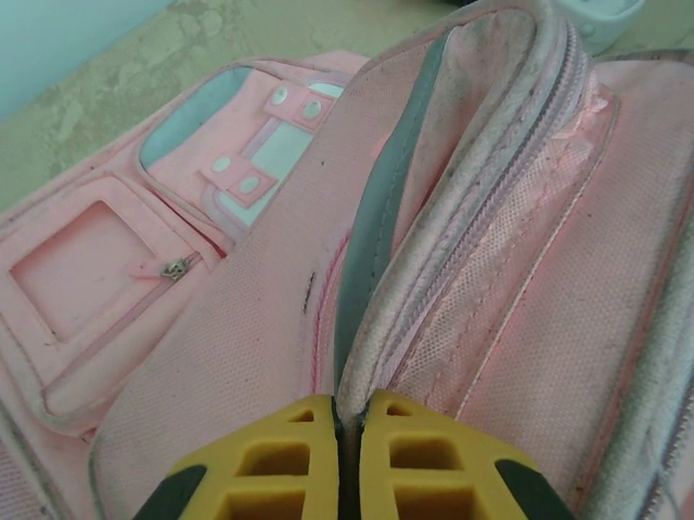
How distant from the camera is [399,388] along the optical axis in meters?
0.097

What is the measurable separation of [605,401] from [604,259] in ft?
0.123

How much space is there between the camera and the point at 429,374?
0.331 ft

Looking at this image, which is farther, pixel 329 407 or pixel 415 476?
pixel 329 407

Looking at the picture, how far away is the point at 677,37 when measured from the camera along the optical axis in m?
0.424

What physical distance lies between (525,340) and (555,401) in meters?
0.015

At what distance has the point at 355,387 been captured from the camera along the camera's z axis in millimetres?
82

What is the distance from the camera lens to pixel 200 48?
0.441 metres

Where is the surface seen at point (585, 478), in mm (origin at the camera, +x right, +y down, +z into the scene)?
(49, 44, 85)

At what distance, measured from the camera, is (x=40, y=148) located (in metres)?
0.389

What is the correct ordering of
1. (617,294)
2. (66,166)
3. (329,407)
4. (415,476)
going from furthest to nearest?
(66,166), (617,294), (329,407), (415,476)

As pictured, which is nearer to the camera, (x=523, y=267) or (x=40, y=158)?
(x=523, y=267)

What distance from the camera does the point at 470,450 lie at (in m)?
0.066

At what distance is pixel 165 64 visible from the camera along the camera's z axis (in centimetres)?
43.3

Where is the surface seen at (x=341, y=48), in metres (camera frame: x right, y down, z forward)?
(-0.002, -0.218, 0.435)

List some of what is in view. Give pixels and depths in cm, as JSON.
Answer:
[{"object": "white rounded box", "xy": [607, 16], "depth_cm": 37.5}]

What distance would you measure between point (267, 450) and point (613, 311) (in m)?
0.085
